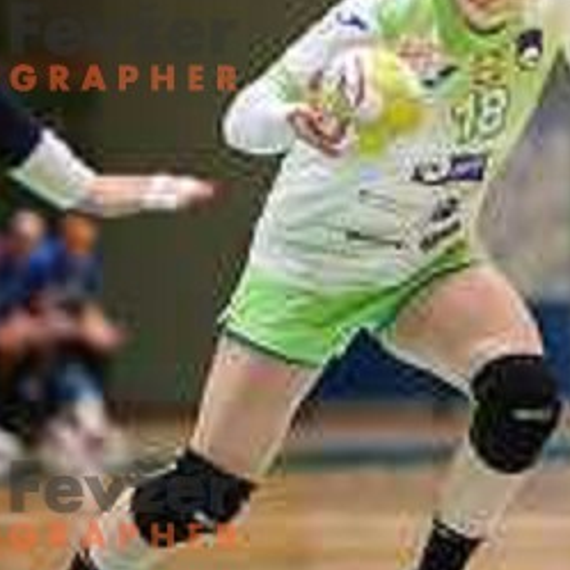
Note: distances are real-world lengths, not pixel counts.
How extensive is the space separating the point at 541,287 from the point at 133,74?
24.1ft

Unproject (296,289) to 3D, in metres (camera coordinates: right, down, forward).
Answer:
(0.02, 0.01, 13.63)

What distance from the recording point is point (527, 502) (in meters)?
27.3

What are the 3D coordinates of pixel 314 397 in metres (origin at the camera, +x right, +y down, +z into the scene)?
(0.22, 0.83, 47.16)

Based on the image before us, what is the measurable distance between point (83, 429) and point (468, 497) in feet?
66.3

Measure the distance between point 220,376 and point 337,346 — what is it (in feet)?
1.10

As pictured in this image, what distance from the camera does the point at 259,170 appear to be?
43.0 meters

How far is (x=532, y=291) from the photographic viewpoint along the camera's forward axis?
157ft

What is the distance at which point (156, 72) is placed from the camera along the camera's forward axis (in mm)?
46494

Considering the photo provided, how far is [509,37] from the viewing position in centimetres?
1371

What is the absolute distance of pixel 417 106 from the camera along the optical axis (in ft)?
44.2

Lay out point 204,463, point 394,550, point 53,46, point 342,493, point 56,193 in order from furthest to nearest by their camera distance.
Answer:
point 53,46, point 342,493, point 394,550, point 204,463, point 56,193

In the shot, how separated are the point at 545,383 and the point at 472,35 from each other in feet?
2.63

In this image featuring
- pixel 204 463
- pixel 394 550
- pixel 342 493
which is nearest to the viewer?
pixel 204 463

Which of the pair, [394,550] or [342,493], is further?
[342,493]

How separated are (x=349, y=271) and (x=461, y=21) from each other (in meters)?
0.59

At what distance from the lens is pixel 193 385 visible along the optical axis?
4964cm

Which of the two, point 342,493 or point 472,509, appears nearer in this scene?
point 472,509

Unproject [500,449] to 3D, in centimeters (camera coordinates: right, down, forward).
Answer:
(48, 36, 1407)

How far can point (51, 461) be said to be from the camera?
33668mm

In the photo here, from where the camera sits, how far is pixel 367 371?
4815cm

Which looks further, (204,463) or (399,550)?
(399,550)

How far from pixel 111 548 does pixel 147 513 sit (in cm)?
16
